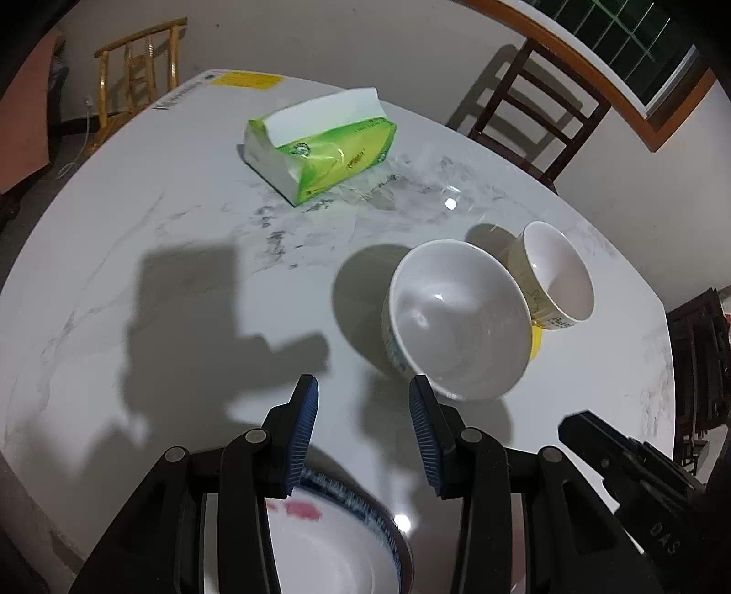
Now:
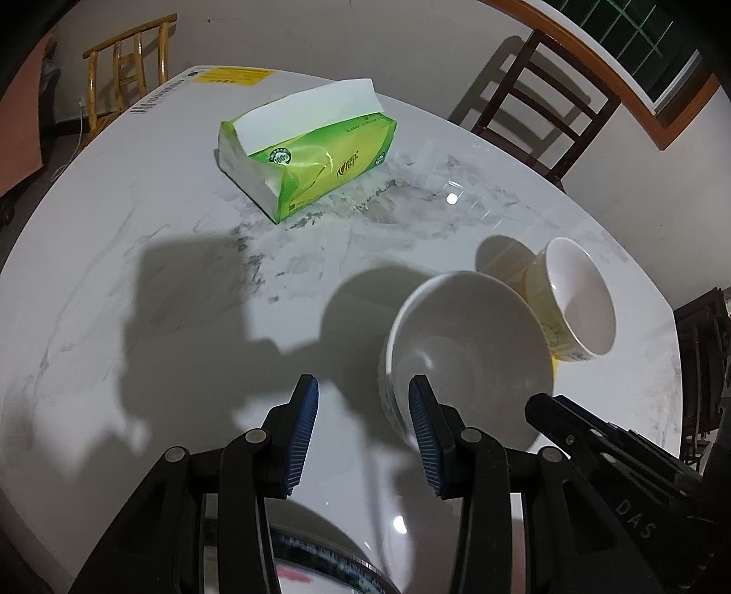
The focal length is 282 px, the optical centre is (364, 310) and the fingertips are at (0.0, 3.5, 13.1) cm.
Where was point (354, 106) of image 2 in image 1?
[362, 111]
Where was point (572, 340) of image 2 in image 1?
[551, 305]
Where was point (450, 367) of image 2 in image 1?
[443, 328]
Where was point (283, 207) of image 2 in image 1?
[302, 192]
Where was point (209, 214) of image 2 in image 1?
[235, 198]
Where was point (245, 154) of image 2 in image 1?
[272, 147]
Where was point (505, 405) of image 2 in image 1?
[492, 372]
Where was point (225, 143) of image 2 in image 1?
[252, 139]
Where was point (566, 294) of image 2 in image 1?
[548, 274]
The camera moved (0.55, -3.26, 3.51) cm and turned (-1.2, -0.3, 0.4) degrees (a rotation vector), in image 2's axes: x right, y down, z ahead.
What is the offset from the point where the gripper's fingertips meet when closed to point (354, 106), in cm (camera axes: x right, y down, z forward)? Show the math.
Match in image 1: (362, 111)
Lens distortion: too large to triangulate
Estimated depth ≈ 18.8 cm
Right of the camera ≈ -0.8 cm
Down from the camera ≈ -16.9 cm
From the fingertips = (right, down, depth) - fingertips = (-0.8, -16.9, 18.8) - (0.0, 3.5, 13.1) = (-0.8, -20.4, 5.7) cm
Between the fingers? no
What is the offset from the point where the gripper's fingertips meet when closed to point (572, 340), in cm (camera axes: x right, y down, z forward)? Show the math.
Match in image 1: (551, 305)
Lens distortion: too large to triangulate
Estimated depth ≈ 16.8 cm
Right of the camera ≈ 15.6 cm
Down from the camera ≈ 2.2 cm
From the fingertips = (right, down, depth) - fingertips = (15.6, 2.2, 16.8) - (0.0, 3.5, 13.1) = (15.6, -1.3, 3.7) cm
Between the fingers? no
